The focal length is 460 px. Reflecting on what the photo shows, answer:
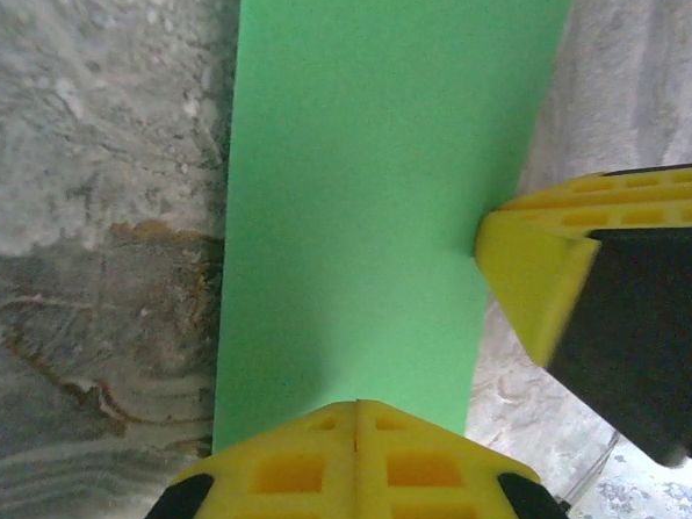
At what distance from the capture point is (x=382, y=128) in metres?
0.087

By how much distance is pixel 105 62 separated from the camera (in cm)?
5.2

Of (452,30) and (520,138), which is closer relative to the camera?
(452,30)

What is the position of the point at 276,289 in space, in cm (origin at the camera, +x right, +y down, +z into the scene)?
(-1.3, 0.6, 8.4)

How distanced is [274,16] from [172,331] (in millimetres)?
50

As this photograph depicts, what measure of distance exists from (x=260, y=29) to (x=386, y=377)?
0.298 ft

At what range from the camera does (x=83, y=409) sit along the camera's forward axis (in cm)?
6.7

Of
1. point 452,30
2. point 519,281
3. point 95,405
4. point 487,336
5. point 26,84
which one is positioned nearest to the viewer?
point 26,84

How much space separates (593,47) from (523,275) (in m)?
0.077

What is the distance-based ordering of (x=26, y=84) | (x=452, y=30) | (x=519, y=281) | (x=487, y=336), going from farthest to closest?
(x=487, y=336) > (x=519, y=281) > (x=452, y=30) > (x=26, y=84)

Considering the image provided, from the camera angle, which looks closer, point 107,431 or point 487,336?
point 107,431

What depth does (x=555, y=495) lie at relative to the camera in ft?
1.479

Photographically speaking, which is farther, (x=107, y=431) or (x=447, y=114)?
(x=447, y=114)

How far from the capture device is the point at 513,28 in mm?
103

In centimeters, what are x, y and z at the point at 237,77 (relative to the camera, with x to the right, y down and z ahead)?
(-1.5, -2.5, 6.3)

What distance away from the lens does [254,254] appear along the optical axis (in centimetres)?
7.7

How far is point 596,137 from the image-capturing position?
0.531ft

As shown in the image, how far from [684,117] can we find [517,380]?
0.532 ft

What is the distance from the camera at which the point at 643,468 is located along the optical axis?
2.109ft

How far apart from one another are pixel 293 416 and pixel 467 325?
0.069m

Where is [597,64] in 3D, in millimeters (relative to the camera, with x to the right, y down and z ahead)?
(78, -60, 139)

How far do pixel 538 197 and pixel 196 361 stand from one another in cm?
9.8

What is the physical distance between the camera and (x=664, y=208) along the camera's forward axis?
0.097 metres
